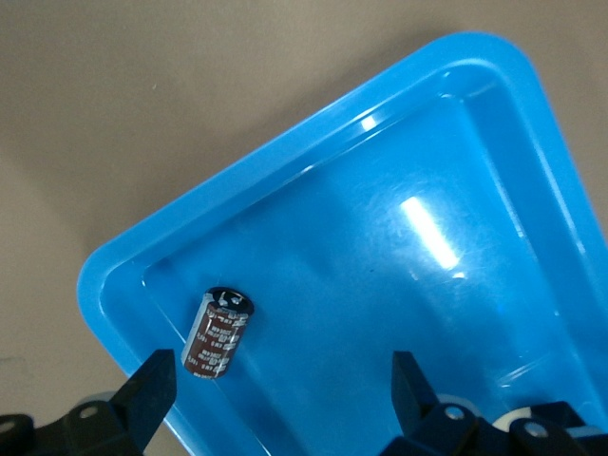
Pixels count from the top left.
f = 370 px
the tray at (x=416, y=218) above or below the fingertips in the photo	above
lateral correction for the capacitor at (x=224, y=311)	left
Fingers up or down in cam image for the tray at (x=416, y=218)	up
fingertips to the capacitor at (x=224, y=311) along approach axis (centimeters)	3.8
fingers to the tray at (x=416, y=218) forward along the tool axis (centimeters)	5.5
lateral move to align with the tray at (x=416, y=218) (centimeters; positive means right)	7.4
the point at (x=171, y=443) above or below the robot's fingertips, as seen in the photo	below
